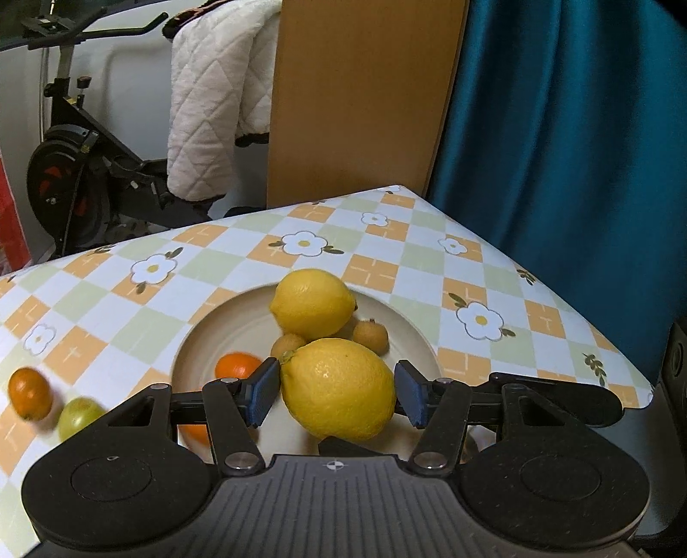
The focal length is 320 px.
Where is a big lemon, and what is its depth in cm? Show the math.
Location: (311, 304)
Endpoints: (276, 292), (350, 317)
Size in pixels = √((350 − 276)² + (317 − 292)²) = 78 px
True size ≈ 6.0 cm
Depth = focal length × true size ÷ size in pixels = 320 × 6.0 ÷ 78 = 24.6 cm
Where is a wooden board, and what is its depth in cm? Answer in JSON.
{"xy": [363, 72], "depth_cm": 44.8}
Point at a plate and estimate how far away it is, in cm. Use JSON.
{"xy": [241, 324], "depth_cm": 25.8}
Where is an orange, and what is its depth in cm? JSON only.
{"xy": [235, 365], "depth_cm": 19.9}
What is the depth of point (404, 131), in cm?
52.2
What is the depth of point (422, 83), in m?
0.459
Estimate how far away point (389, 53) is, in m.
0.423
